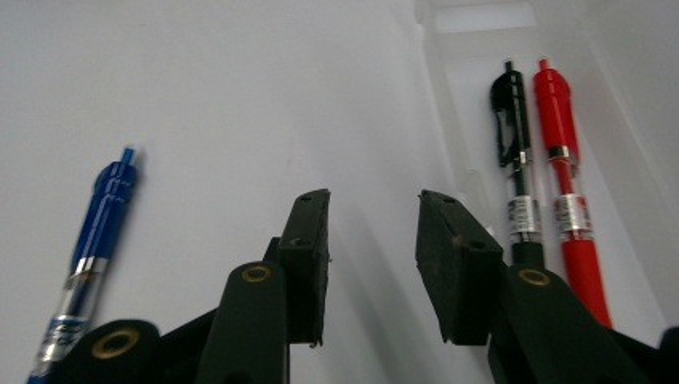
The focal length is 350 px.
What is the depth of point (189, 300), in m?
0.142
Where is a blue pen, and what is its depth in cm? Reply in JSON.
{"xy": [114, 184], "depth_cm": 15.3}
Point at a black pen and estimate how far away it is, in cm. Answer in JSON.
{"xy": [508, 95], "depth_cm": 16.5}
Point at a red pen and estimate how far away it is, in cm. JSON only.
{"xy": [553, 90], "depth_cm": 16.4}
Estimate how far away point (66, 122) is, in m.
0.178
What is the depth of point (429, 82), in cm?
18.0
